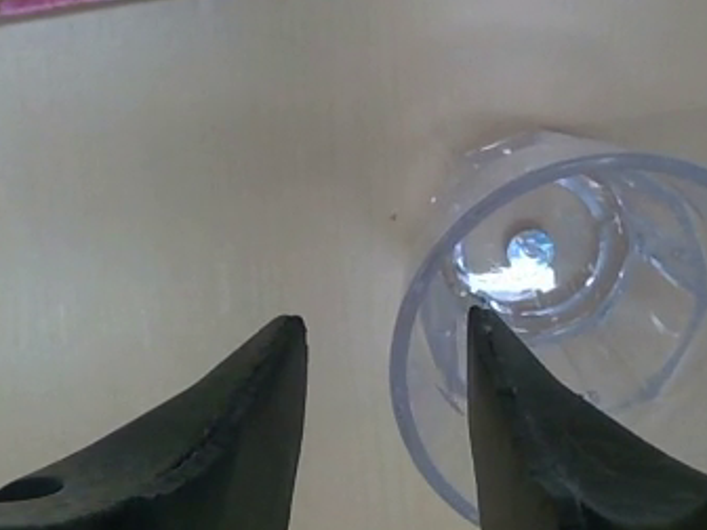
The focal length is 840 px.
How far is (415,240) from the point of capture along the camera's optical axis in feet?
0.796

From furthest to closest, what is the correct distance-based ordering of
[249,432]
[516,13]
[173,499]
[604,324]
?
[604,324]
[516,13]
[249,432]
[173,499]

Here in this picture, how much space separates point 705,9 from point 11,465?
248mm

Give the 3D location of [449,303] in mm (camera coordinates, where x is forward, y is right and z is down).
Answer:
(249, 29, 11)

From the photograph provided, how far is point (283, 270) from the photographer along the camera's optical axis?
0.247 meters

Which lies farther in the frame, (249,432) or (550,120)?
(550,120)

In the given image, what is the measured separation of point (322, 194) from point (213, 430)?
0.494ft

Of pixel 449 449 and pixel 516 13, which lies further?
pixel 449 449

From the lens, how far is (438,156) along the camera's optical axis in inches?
9.25

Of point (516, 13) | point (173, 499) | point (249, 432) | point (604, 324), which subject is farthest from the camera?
point (604, 324)

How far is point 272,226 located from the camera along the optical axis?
243 millimetres

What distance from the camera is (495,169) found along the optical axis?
0.235 metres

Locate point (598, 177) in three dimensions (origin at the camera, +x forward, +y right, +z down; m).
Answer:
(0.235, 0.071, -0.025)

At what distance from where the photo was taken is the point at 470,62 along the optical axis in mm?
226

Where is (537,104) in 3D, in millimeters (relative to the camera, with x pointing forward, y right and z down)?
(229, 52, -45)

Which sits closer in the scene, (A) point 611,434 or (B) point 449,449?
(A) point 611,434

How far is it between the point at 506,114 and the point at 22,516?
190mm

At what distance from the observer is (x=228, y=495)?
0.087m

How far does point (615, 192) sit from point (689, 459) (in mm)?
94

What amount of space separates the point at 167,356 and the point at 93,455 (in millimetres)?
170

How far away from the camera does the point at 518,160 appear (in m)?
0.234

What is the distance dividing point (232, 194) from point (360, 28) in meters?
0.059

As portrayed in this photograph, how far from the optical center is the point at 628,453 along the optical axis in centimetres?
8.3
